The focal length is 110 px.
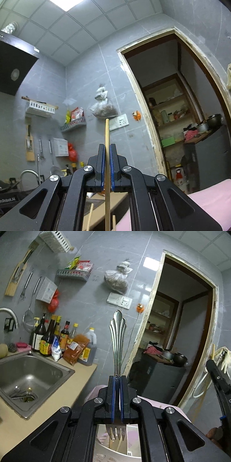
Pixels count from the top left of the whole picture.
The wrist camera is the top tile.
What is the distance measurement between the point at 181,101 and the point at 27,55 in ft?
7.49

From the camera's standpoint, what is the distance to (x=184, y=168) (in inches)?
50.76

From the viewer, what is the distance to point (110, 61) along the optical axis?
1021 mm

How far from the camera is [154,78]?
6.576 feet

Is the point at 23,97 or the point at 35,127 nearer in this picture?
the point at 23,97

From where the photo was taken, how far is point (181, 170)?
4.288ft

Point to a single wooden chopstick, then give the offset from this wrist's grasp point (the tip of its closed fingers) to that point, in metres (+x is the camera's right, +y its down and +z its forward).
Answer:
(107, 142), offset (0.001, -0.008, 0.000)

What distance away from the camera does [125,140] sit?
2.592 ft

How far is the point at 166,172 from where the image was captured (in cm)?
64.1

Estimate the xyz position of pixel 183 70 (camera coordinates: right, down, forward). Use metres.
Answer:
(1.217, -0.793, 1.560)

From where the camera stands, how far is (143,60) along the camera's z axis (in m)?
1.56

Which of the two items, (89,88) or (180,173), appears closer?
(89,88)

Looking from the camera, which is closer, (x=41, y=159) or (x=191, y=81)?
(x=41, y=159)

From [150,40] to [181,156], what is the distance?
1.81 metres

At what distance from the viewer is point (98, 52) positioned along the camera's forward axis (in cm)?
113.5

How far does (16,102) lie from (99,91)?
72.0cm

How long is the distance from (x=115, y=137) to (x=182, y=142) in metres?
1.48

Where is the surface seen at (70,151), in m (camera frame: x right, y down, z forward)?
(-0.399, 0.324, 0.886)
